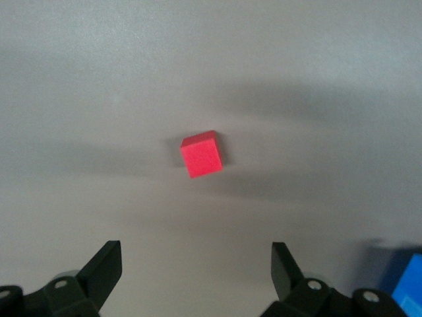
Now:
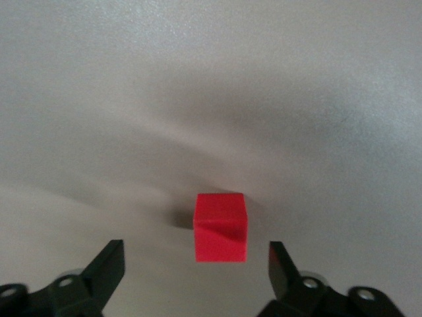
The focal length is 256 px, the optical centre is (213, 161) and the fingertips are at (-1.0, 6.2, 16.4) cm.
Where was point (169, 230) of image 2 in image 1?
[165, 173]
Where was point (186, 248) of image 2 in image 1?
[181, 182]
